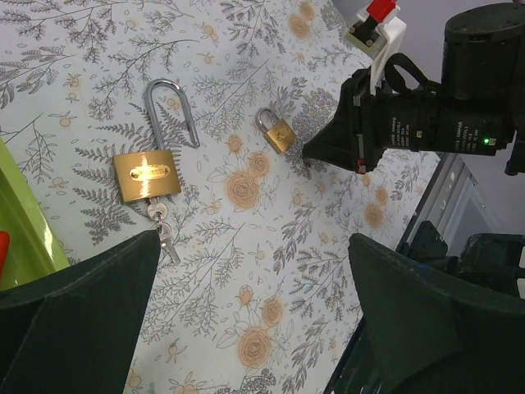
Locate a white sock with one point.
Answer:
No white sock in view.
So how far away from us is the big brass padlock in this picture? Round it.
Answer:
0.30 m.
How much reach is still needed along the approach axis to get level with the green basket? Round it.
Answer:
0.04 m.
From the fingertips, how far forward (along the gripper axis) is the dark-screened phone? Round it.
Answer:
Not in the image.
